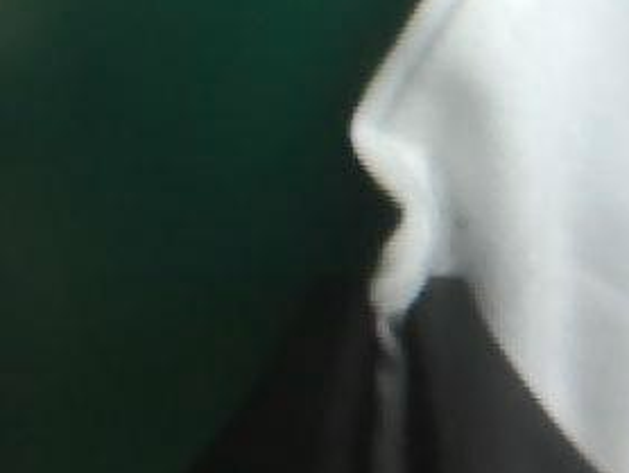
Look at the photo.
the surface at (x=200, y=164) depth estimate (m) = 0.123
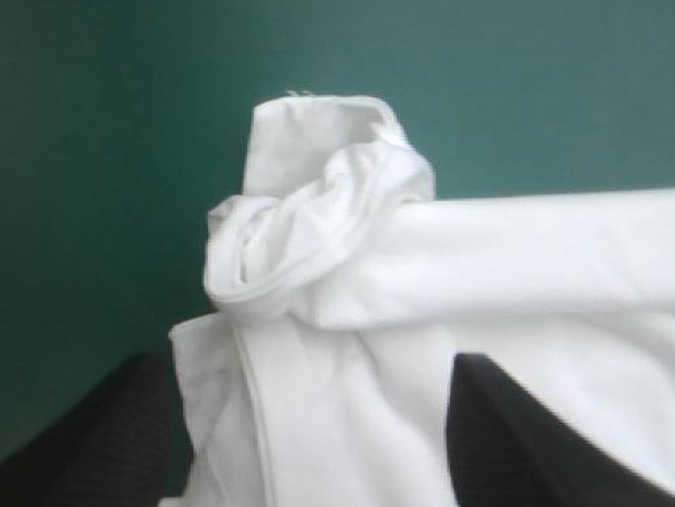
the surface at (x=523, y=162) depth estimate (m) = 0.233
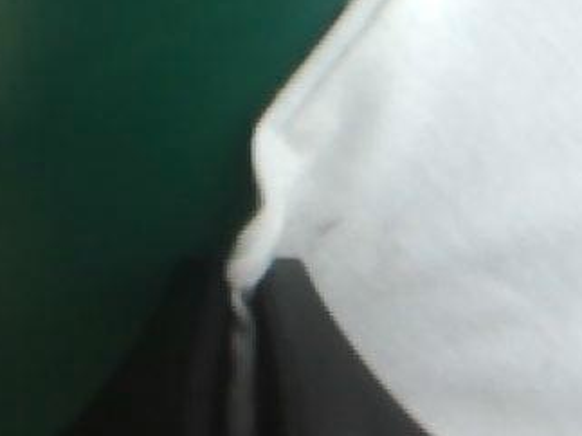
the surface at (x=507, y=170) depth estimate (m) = 0.120
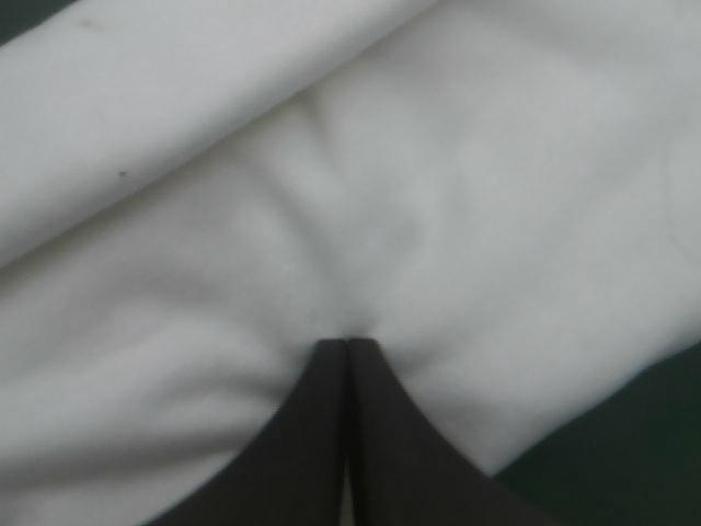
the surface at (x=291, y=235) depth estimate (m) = 0.122
